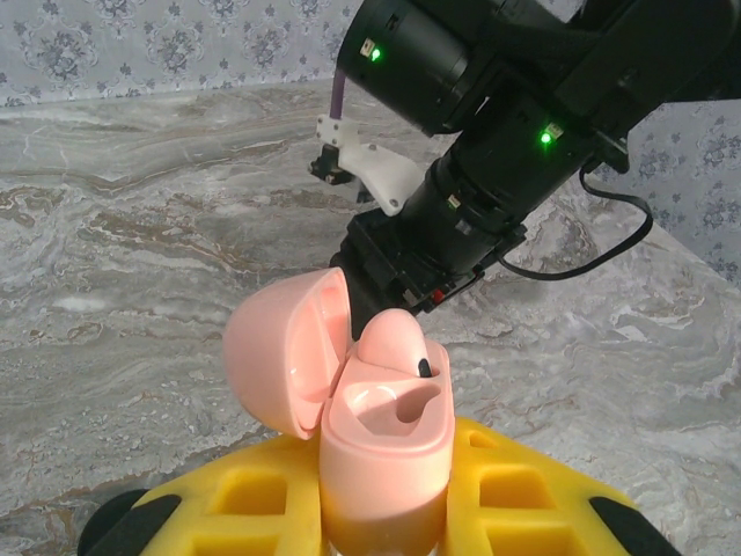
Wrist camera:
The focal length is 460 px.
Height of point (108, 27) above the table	62 millimeters
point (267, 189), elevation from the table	0 millimeters
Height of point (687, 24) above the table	282 millimeters
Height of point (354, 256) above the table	113 millimeters
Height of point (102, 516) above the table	19 millimeters
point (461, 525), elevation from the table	251 millimeters
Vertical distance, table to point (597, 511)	255 millimeters
